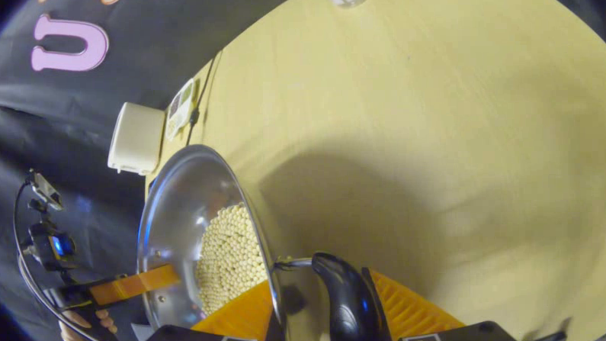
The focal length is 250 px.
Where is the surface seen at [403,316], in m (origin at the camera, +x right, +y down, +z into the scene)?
(0.042, 0.072, 0.081)

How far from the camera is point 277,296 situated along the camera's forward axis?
0.101m

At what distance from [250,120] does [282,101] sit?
3.01 inches

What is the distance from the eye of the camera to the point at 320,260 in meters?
0.112

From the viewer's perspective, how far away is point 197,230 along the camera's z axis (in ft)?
0.956

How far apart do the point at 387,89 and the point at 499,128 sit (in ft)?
0.424

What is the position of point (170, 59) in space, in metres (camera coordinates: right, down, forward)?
(-0.372, -0.344, 0.532)

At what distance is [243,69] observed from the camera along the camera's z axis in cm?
45.2

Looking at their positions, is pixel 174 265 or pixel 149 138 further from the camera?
pixel 149 138

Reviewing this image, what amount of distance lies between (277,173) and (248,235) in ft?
0.392

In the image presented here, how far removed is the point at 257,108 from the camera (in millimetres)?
391

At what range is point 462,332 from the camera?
0.175ft

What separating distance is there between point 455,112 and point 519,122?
66 mm

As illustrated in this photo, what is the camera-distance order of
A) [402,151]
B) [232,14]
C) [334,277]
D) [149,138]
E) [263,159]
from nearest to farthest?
1. [334,277]
2. [402,151]
3. [263,159]
4. [232,14]
5. [149,138]

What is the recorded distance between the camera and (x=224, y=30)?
0.486 meters

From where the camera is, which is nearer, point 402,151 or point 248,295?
point 248,295

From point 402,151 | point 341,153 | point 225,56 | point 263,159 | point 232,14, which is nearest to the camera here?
point 402,151

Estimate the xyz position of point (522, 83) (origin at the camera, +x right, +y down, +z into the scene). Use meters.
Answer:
(0.206, -0.098, 0.146)

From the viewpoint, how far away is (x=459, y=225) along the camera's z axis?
0.177 meters

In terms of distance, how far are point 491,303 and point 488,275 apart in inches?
1.30

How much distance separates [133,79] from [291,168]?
2.089 feet

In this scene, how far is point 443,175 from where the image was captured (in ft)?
0.639

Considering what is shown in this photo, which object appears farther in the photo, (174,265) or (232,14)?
(232,14)
